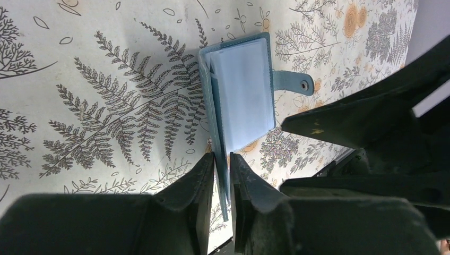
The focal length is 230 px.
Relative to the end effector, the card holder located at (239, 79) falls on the right.
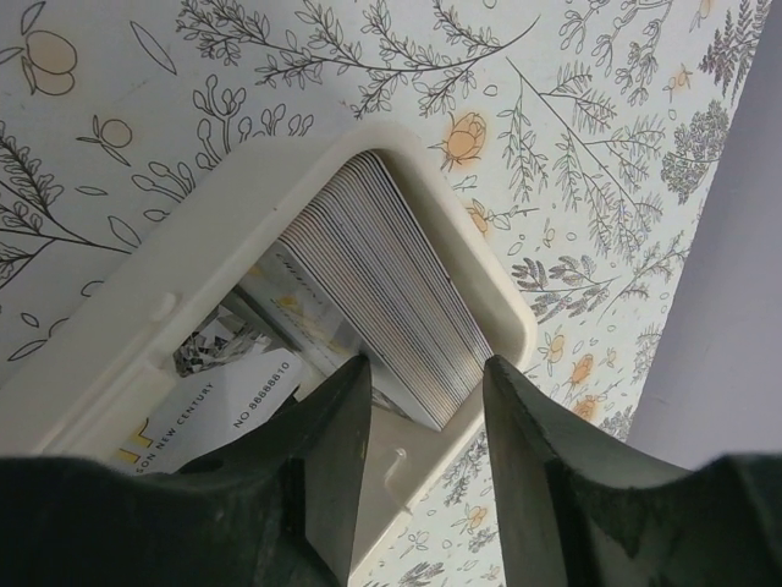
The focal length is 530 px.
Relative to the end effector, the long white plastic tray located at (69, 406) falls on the left.
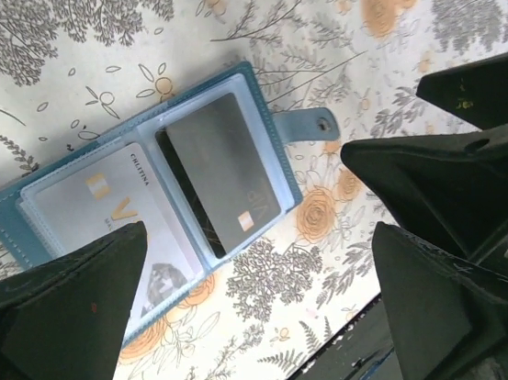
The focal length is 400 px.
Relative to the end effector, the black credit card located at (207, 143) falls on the left.
